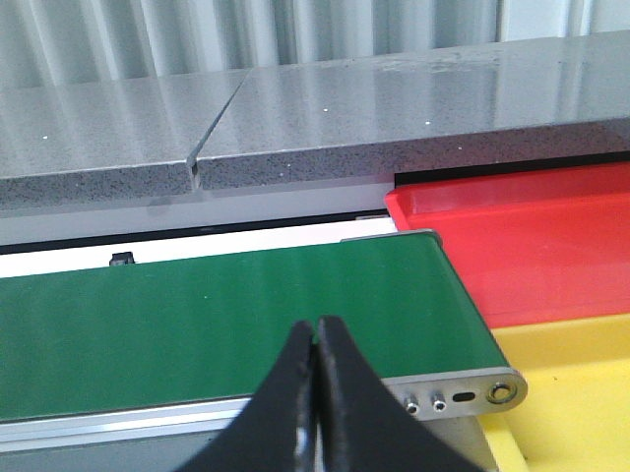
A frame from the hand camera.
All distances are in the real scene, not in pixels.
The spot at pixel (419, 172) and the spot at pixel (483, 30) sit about twenty-six inches from each other.
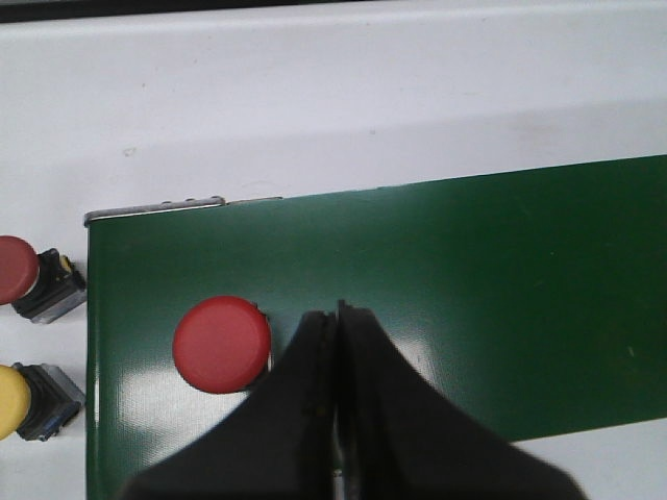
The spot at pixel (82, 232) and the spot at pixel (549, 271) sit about twelve inches from each other.
